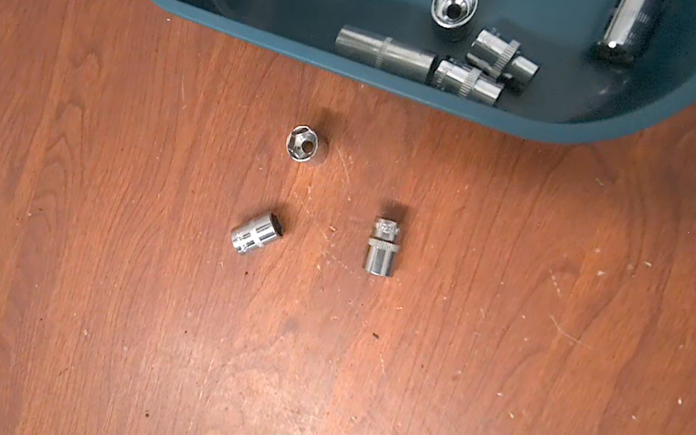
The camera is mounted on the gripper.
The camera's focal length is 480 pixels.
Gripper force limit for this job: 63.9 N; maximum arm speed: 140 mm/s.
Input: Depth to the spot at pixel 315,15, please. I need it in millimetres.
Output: About 252 mm from the camera.
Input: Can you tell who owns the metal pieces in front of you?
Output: No, I can't tell who owns them from a photo.
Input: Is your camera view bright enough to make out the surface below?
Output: Yes, the scene is well lit and the surface is easy to make out, though the image looks a little soft.
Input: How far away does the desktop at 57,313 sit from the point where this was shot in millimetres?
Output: The camera is 289 mm from the desktop at 57,313.
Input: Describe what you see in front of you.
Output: I see a reddish-brown wood-grain surface with three shiny metal sockets lying on it. At the top is part of a dark teal container holding several more metal pieces. Small specks and scratches are scattered over the surface.
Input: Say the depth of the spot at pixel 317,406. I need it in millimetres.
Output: The camera is 251 mm from the spot at pixel 317,406.
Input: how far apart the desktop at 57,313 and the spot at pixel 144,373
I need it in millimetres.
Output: That's roughly 75 mm.
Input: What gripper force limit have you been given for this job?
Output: My gripper force limit for this job is 63.9 N.
